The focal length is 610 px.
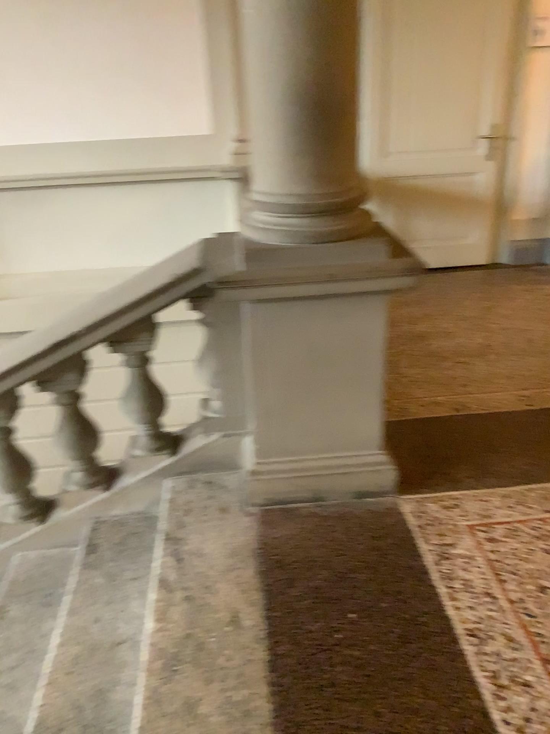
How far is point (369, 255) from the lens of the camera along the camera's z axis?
6.40ft

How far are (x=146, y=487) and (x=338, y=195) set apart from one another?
4.65 feet

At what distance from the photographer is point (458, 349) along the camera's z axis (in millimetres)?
3482

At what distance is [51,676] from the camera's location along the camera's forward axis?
74.4 inches

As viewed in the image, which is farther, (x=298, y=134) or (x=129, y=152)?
(x=129, y=152)

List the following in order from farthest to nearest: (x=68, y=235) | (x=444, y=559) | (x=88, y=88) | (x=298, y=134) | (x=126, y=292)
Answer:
1. (x=68, y=235)
2. (x=88, y=88)
3. (x=126, y=292)
4. (x=444, y=559)
5. (x=298, y=134)

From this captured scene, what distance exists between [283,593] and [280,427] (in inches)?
22.6

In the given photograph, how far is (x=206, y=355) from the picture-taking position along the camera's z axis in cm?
240

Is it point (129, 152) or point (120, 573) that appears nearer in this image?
point (120, 573)

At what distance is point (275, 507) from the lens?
2.28m

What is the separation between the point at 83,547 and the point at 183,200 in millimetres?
2947

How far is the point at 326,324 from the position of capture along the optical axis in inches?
80.4

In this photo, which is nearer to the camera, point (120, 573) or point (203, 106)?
point (120, 573)

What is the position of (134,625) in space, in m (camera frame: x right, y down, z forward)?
(-0.46, 0.88, 2.01)

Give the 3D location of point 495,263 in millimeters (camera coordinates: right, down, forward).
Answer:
(1802, -773, 4949)

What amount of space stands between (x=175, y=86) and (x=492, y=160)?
7.93 feet

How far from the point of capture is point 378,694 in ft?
5.15

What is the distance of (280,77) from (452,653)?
1715 millimetres

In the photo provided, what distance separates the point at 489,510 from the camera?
220cm

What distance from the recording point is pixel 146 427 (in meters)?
2.46

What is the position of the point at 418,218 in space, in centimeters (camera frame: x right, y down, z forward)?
(113, -111, 478)

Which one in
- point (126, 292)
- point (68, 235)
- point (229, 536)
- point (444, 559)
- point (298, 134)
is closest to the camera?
point (298, 134)

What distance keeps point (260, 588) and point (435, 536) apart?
632mm
